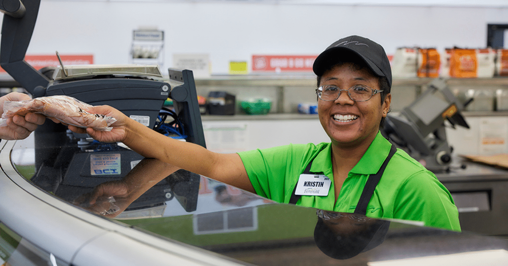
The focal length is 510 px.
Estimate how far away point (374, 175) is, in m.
1.200
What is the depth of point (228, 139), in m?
3.004
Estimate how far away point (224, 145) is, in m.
2.991
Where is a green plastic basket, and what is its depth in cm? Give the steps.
Location: (256, 106)
Edges: (241, 106), (271, 106)
Size in the image = 271 - 241 = 30 px
Physical size ≈ 18.7 cm
Depth = focal length * physical size / size in the image = 510 * 18.7 / 30 = 317.9 cm
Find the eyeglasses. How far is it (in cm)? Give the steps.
Location: (351, 92)
Edges: (316, 92), (382, 91)
Size in the image = sqrt((382 - 316)^2 + (92 - 91)^2) = 66 px
Physical size ≈ 15.7 cm
Depth = focal length * physical size / size in the image = 510 * 15.7 / 66 = 121.3 cm
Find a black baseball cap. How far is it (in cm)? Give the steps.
Location: (359, 49)
Edges: (319, 54), (387, 57)
Size in the image = sqrt((387 - 319)^2 + (57 - 54)^2) = 68 px
Physical size ≈ 15.9 cm
Depth = focal length * physical size / size in the image = 510 * 15.9 / 68 = 119.2 cm
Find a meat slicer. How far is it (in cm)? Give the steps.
Location: (427, 126)
Edges: (414, 158), (444, 80)
Size in the image = sqrt((444 - 414)^2 + (158 - 80)^2) = 84 px
Physical size ≈ 42.2 cm
Depth = focal length * physical size / size in the image = 510 * 42.2 / 84 = 256.2 cm
